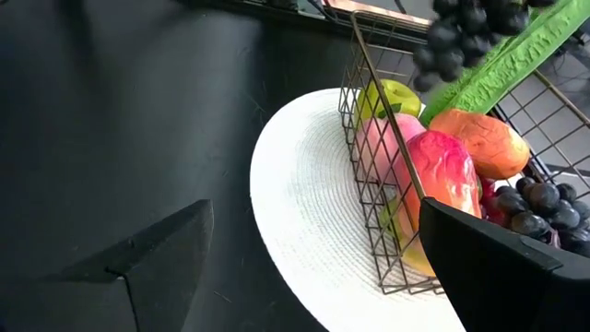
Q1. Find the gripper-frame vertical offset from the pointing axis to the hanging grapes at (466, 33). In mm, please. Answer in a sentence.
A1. The up/down offset of the hanging grapes at (466, 33) from the tool axis, in the end effector's frame, is 70 millimetres up.

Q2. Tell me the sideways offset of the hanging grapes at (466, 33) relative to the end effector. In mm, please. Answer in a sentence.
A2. The off-center distance of the hanging grapes at (466, 33) from the gripper centerline is 124 millimetres to the right.

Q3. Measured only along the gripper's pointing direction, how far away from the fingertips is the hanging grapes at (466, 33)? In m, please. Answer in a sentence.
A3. The forward offset of the hanging grapes at (466, 33) from the gripper's fingertips along the tool axis is 0.157 metres.

